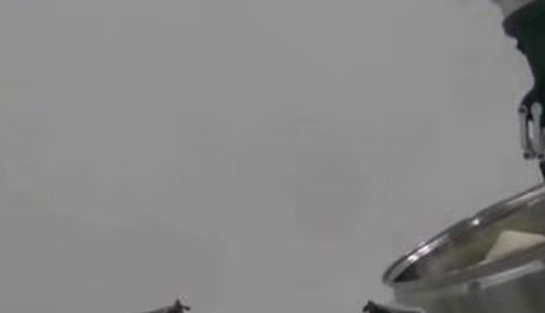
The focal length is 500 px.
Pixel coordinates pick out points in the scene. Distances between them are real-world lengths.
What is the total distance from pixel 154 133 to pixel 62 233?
191 mm

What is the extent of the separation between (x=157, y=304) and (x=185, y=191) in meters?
0.16

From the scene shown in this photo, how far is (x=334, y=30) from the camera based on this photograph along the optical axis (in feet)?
2.60

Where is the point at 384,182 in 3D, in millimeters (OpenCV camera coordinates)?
(168, 41, 754)

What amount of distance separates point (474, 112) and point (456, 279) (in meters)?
0.51

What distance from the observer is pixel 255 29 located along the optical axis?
0.77 meters

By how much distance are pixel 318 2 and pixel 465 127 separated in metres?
0.30

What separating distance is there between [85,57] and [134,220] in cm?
24.6

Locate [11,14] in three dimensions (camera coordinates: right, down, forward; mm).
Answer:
(-373, -202, 704)

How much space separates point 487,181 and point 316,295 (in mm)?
320

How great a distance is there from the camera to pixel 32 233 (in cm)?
66.3

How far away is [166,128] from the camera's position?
72.0 centimetres

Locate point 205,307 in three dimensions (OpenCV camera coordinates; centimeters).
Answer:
(-9.5, 21.4, 68.1)

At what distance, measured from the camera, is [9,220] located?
2.168ft

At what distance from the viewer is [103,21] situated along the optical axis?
730 millimetres

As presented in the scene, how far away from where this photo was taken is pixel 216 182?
716 mm

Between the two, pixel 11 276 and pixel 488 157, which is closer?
pixel 11 276

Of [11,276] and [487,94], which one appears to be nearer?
[11,276]

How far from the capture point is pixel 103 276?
66.8cm

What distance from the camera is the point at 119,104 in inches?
28.11
